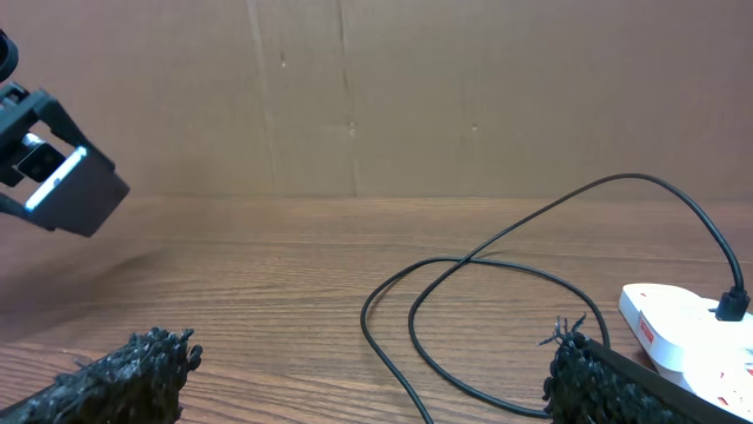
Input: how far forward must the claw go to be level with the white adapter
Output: ~12.5 centimeters
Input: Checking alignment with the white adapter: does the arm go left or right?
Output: right
